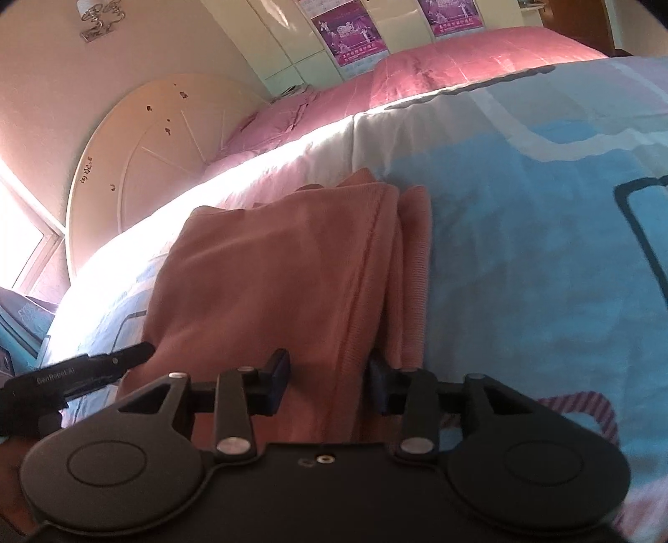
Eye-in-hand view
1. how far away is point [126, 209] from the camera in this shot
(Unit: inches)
I'd say 40.2 inches.
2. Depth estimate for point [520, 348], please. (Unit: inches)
5.1 inches.
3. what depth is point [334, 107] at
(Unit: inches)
49.6 inches.
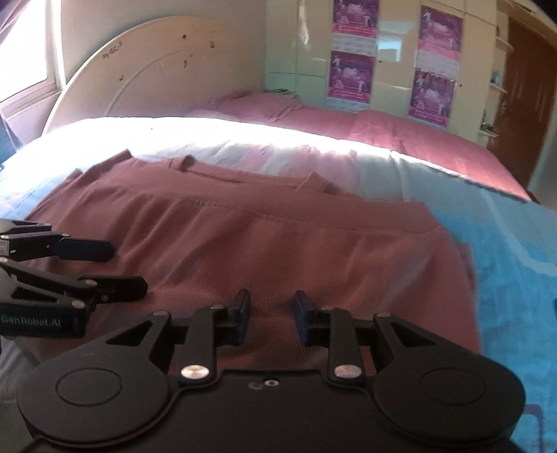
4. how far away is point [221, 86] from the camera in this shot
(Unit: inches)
I'd say 58.8 inches.
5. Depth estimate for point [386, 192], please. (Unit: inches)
11.7 inches.
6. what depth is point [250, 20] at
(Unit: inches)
58.8 inches.
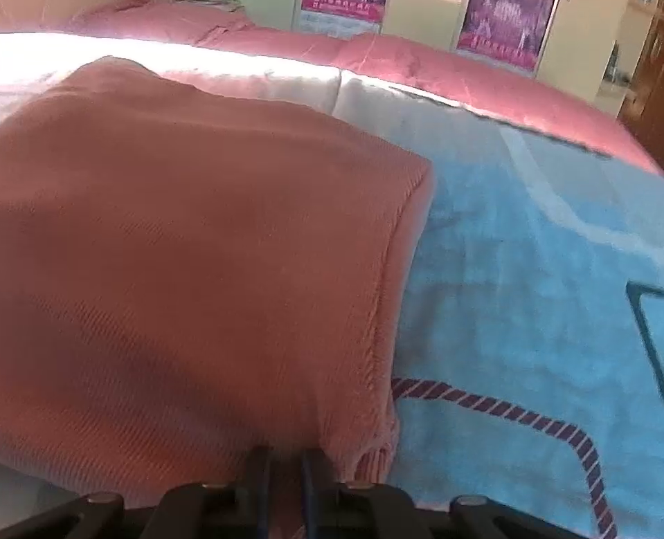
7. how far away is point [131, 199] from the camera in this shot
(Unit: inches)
I'd say 7.5 inches.
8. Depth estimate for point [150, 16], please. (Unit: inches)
63.3 inches.
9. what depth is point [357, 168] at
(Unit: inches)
9.2 inches.
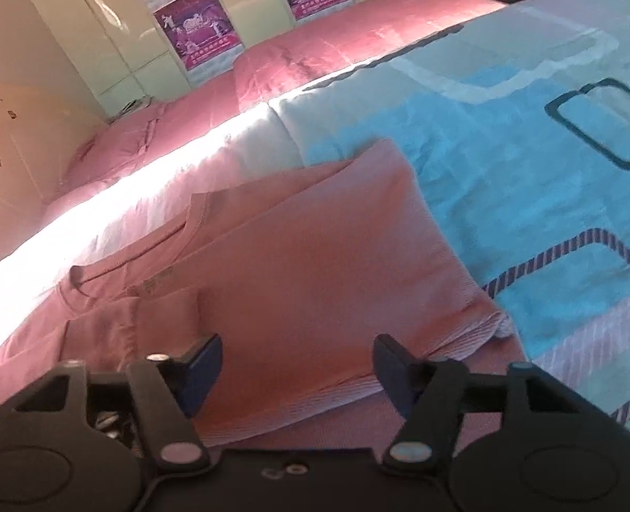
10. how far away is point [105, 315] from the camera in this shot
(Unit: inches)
I'd say 11.7 inches.
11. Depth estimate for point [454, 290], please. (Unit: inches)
8.1 inches.
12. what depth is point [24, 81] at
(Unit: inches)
53.1 inches.
